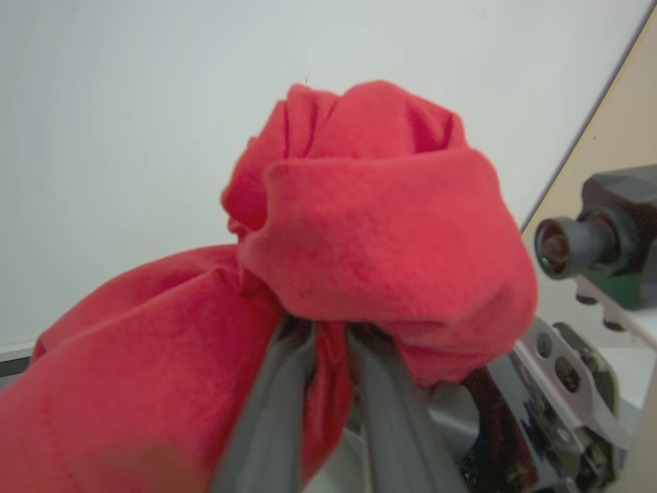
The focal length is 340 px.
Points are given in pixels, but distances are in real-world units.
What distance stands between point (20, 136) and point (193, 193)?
25.1 cm

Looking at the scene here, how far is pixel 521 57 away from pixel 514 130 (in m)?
0.243

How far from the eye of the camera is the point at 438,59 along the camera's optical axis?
0.785 metres

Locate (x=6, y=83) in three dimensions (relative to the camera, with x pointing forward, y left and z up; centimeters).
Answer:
(39.6, 40.3, 20.5)

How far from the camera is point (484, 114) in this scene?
99.4 cm

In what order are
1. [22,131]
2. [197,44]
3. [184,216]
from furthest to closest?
1. [184,216]
2. [197,44]
3. [22,131]

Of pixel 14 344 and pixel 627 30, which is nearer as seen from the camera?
pixel 14 344

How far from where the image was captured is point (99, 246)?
55.8 centimetres

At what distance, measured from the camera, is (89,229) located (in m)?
0.535

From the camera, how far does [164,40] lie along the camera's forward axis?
0.474m

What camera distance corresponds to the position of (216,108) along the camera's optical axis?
56.2 cm

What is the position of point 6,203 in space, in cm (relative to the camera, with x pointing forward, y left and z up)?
(45.2, 46.0, 6.3)

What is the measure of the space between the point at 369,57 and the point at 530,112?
746 millimetres

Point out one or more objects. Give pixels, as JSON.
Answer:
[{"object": "clothing", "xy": [378, 233]}]

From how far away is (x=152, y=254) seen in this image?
62.0 cm

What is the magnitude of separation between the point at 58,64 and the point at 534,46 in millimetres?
1139

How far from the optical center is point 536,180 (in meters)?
1.189

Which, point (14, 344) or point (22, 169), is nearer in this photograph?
point (22, 169)
